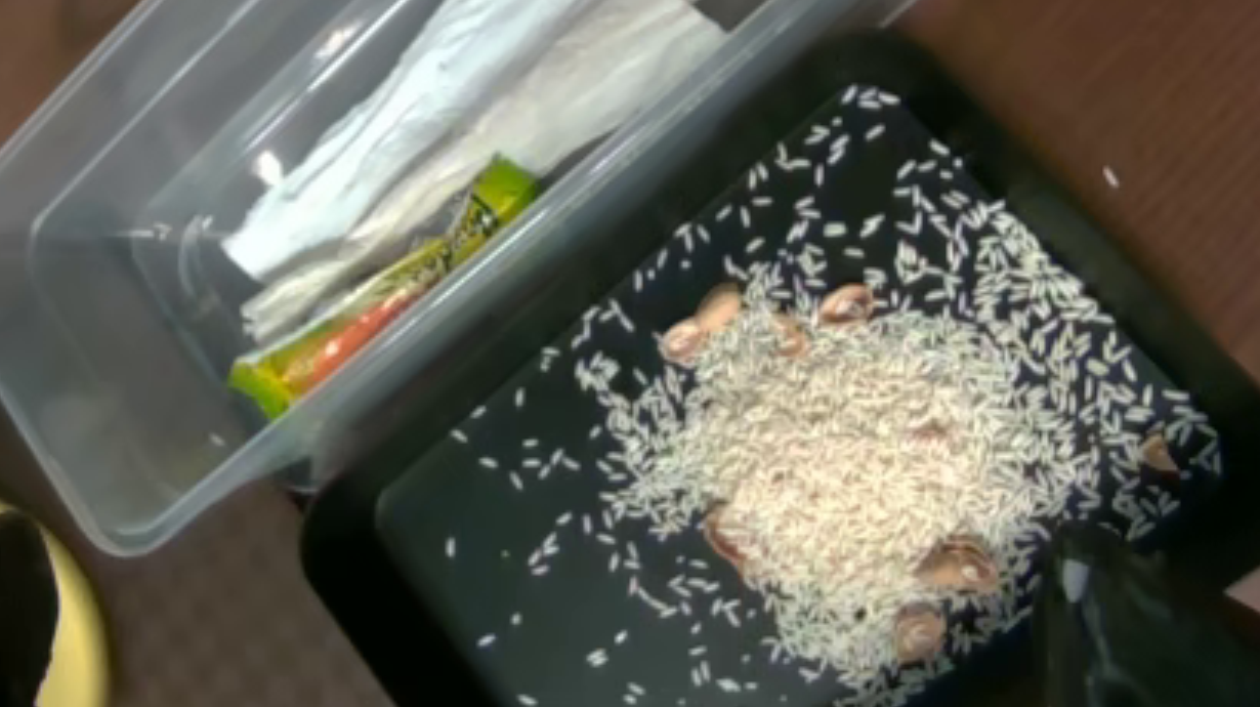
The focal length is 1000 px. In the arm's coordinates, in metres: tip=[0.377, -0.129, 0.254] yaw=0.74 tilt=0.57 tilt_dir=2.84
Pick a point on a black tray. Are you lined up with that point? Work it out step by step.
Black tray: pixel (422, 600)
Going straight down, the gripper lands at: (770, 388)
Gap right in the image ~ -0.129 m
Gap up in the image ~ -0.083 m
Image right, in the arm's axes = (cos(yaw), sin(yaw)) = (cos(0.74), sin(0.74)) = (0.738, 0.674)
Image up, in the arm's axes = (-sin(yaw), cos(yaw)) = (-0.674, 0.738)
Move = gap right * image right + gap up * image up = -0.129 * (0.738, 0.674) + (-0.083) * (-0.674, 0.738) = (-0.039, -0.148) m
Goal = tip + move = (0.377, -0.129) + (-0.039, -0.148) = (0.338, -0.277) m
Distance to move = sqrt((-0.039)**2 + (-0.148)**2) = 0.153 m
Lined up (within 0.02 m)? 0.153 >= 0.02, so no
